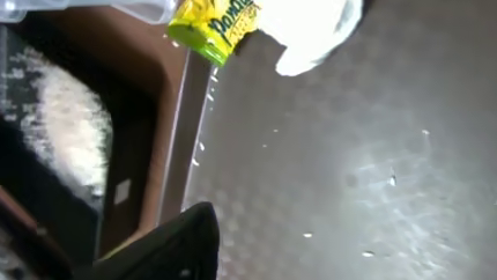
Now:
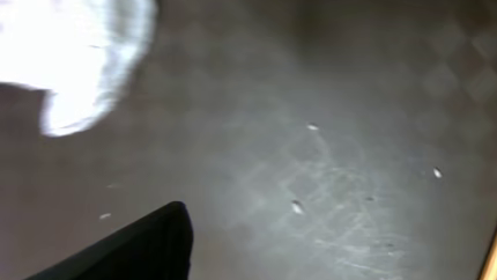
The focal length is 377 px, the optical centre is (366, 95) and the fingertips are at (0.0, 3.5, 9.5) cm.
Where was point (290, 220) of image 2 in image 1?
[385, 187]
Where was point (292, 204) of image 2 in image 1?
[391, 177]
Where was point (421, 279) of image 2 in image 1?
[458, 276]
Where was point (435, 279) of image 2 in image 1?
out of view
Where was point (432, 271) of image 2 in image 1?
[468, 275]
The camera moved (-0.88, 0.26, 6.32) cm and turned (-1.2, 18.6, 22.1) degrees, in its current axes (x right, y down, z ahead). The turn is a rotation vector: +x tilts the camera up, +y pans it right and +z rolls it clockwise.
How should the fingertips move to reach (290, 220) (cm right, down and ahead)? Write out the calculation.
Match in image 1: (385, 187)
Lens distortion: small
Corrected for the turn = (385, 187) rotated by (1.2, -18.6, -22.1) degrees = (296, 190)
Parallax in y = 190 - 220 = -30 px
Pixels from centre = 190 - 95 = 95 px
Depth = (focal length * move down - pixels from centre * move ahead) / parallax = (377 * 0.26 - 95 * 6.32) / (-30) = (98.02 - 600.4) / (-30) = -502.38 / (-30) = 16.7 cm
Right of the camera = (x - centre x) * depth / focal length = (290 - 366) * 16.7 / 377 = -3.4 cm
Down from the camera = (y - centre y) * depth / focal length = (220 - 95) * 16.7 / 377 = 5.5 cm
From the fingertips = (right, down, depth) - fingertips = (-3.4, 5.5, 16.7) - (0.0, 3.5, 9.5) = (-3.4, 2.0, 7.2) cm
Between the fingers? no
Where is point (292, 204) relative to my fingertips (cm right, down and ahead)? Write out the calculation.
Match in image 1: (391, 177)
Lens distortion: small
Corrected for the turn = (391, 177) rotated by (1.2, -18.6, -22.1) degrees = (298, 178)
Parallax in y = 178 - 204 = -26 px
Pixels from centre = 178 - 95 = 83 px
Depth = (focal length * move down - pixels from centre * move ahead) / parallax = (377 * 0.26 - 83 * 6.32) / (-26) = (98.02 - 524.56) / (-26) = -426.54 / (-26) = 16.4 cm
Right of the camera = (x - centre x) * depth / focal length = (292 - 366) * 16.4 / 377 = -3.2 cm
Down from the camera = (y - centre y) * depth / focal length = (204 - 95) * 16.4 / 377 = 4.7 cm
From the fingertips = (right, down, depth) - fingertips = (-3.2, 4.7, 16.4) - (0.0, 3.5, 9.5) = (-3.2, 1.2, 6.9) cm
Between the fingers? no
